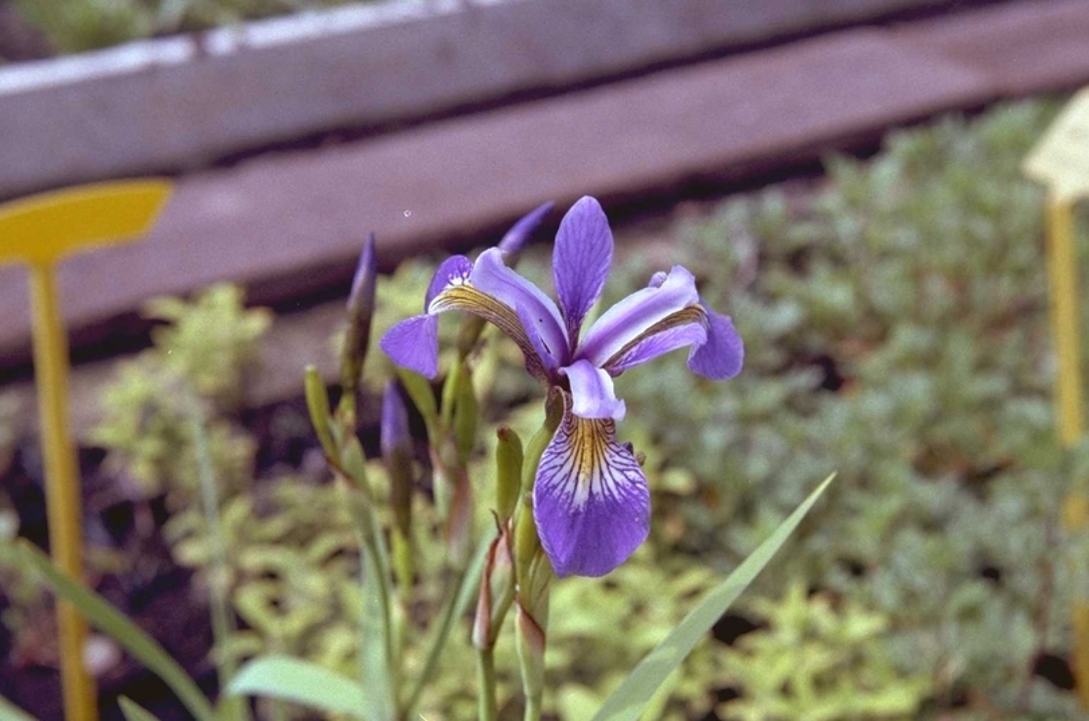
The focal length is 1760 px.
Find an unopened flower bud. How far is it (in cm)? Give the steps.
Pixel: (359, 318)
Edge pixels: (347, 394), (371, 233)
Span in the image = √((371 - 347)² + (394 - 233)²) = 163 px
Actual span ≈ 4.3 cm
Depth = focal length × actual span / span in the image = 1760 × 4.3 / 163 = 46.4 cm
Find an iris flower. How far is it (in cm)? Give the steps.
Pixel: (582, 371)
Edge pixels: (563, 218), (625, 557)
Span in the image = √((625 - 563)² + (557 - 218)²) = 345 px
Actual span ≈ 7.8 cm
Depth = focal length × actual span / span in the image = 1760 × 7.8 / 345 = 39.8 cm
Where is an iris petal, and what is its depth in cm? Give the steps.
Pixel: (589, 499)
Edge pixels: (585, 419), (593, 575)
Span in the image = √((593 - 585)² + (575 - 419)²) = 156 px
Actual span ≈ 3.4 cm
Depth = focal length × actual span / span in the image = 1760 × 3.4 / 156 = 38.4 cm
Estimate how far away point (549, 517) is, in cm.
37.6
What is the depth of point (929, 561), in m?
0.664
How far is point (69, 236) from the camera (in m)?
0.584
